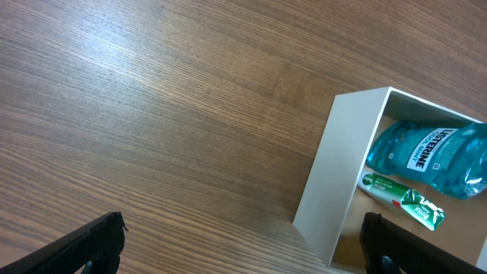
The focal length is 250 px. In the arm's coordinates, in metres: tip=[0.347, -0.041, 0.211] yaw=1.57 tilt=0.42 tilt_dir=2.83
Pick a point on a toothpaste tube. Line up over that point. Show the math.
Toothpaste tube: pixel (396, 195)
Where the gripper would land: (218, 154)
Error right in the picture ≈ 0.185 m
Error up in the picture ≈ -0.035 m
Picture right, in the arm's axes = (cos(yaw), sin(yaw)) = (cos(1.57), sin(1.57)) = (0.001, 1.000)
Picture up, in the arm's axes = (-sin(yaw), cos(yaw)) = (-1.000, 0.001)
Move = error right · picture right + error up · picture up = 0.185 · (0.001, 1.000) + (-0.035) · (-1.000, 0.001) = (0.035, 0.185) m
Goal = tip + move = (0.347, -0.041) + (0.035, 0.185) = (0.382, 0.144) m
Length of the move = √(0.035² + 0.185²) = 0.188 m
Lined up before the move (within 0.02 m)? 0.188 ≥ 0.02, so no
